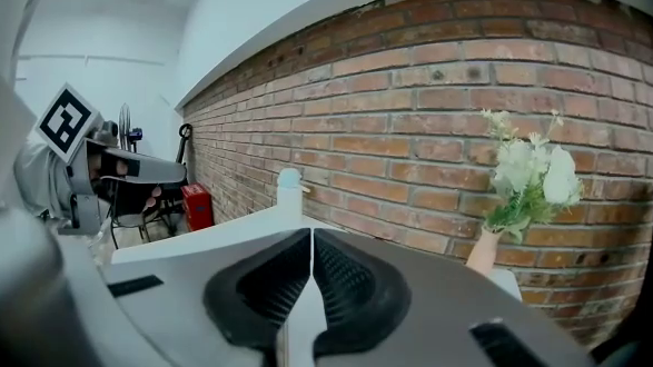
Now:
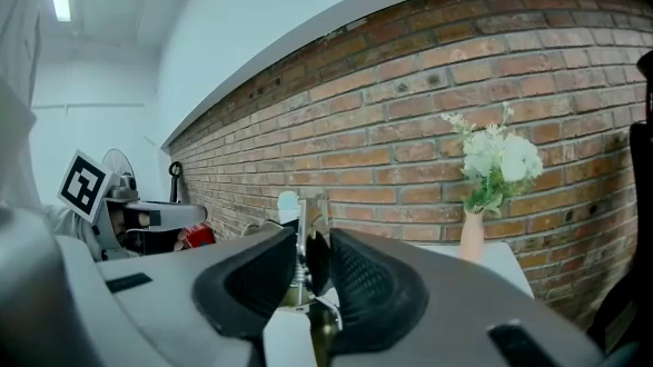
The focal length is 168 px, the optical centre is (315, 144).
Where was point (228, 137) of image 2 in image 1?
[240, 104]
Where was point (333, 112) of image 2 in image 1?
[355, 91]
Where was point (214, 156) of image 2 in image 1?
[223, 122]
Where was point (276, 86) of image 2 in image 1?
[298, 55]
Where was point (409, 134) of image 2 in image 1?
[437, 128]
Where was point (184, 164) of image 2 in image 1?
[194, 127]
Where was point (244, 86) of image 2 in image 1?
[264, 52]
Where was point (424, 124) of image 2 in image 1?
[456, 120]
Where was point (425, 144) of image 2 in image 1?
[453, 143]
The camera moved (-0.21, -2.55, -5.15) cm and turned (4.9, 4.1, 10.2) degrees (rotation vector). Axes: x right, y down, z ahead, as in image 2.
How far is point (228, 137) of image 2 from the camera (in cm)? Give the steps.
Same point in image 1: (240, 104)
Lens distortion: small
Corrected for the turn = (240, 104) rotated by (-4.9, -4.1, -10.2) degrees = (221, 133)
Disparity in x = 221 − 228 = -7 px, too small to triangulate
Depth ≈ 92.1 cm
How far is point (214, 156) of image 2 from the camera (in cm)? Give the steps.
Same point in image 1: (223, 122)
Lens distortion: too large to triangulate
Depth ≈ 106.2 cm
